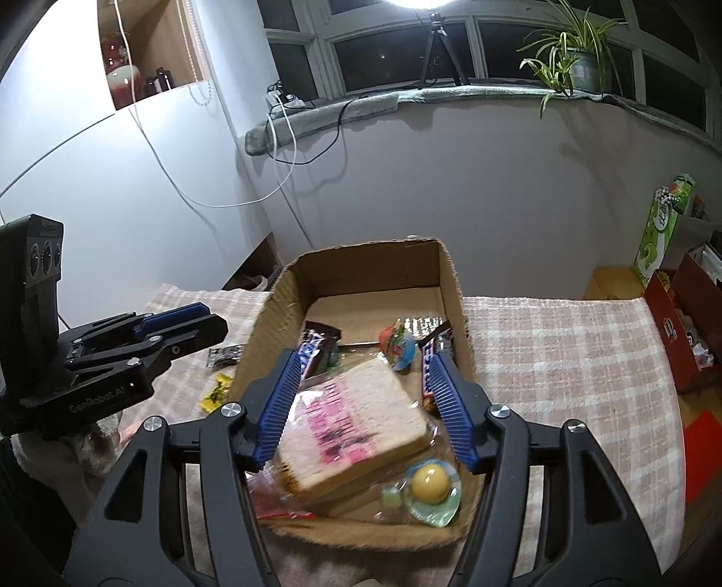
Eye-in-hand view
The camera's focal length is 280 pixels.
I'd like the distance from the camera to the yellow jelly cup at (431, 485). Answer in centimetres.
13.6 centimetres

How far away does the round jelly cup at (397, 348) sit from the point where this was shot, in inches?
8.9 inches

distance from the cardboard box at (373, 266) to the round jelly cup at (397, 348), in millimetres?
102 millimetres

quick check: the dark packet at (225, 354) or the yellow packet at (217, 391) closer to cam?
the yellow packet

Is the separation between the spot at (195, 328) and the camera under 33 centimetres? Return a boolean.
true

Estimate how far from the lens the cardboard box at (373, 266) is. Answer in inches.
11.6 inches

